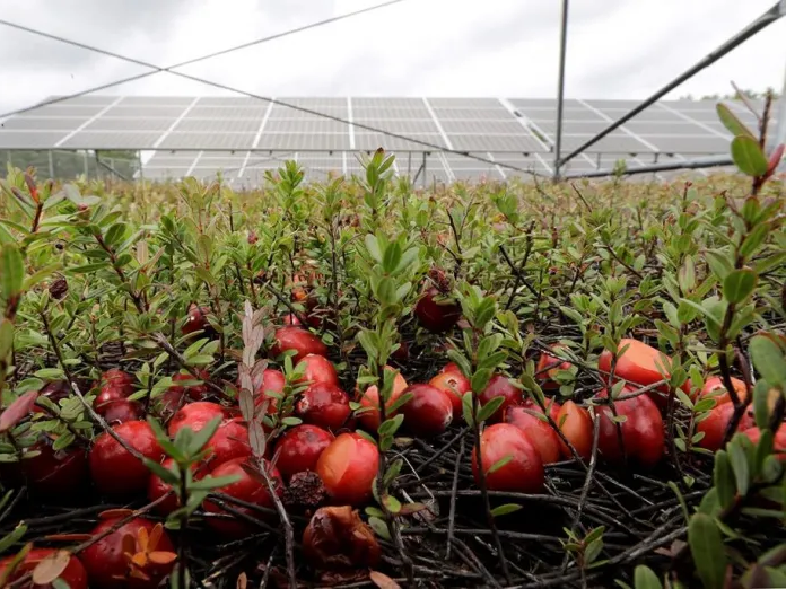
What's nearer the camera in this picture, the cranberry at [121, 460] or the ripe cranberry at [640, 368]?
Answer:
the cranberry
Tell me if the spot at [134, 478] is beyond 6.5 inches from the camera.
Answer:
no
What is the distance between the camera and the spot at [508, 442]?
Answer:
Close to 4.8 inches.
